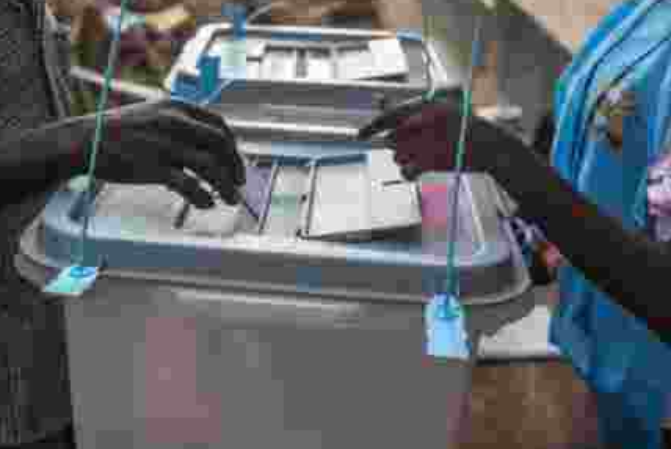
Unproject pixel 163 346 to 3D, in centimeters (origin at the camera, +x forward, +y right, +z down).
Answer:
(114, -18, 13)

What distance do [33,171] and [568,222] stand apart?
0.59 metres

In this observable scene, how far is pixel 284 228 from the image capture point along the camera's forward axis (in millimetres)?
1202

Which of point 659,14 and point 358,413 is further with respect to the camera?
point 659,14

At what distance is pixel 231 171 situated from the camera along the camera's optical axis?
3.87ft

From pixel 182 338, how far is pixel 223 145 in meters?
0.21

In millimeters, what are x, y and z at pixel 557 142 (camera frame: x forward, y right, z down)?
(1565, 318, -121)

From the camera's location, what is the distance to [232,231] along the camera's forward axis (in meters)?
1.17

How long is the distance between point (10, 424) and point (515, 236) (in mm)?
881

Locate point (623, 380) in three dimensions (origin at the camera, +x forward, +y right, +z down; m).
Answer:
(1.44, 0.37, 0.20)

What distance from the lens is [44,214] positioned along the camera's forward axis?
121 cm

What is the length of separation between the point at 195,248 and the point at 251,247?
59 millimetres

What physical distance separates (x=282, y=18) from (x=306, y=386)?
7136mm

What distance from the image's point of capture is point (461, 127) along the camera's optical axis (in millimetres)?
1146

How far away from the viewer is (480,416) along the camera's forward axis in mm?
1768

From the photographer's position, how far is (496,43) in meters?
6.98

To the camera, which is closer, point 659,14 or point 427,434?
point 427,434

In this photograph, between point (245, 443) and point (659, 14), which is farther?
point (659, 14)

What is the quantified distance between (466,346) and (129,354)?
0.38m

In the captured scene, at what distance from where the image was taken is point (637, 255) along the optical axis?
1.16 m

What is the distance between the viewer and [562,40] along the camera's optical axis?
16.8 ft
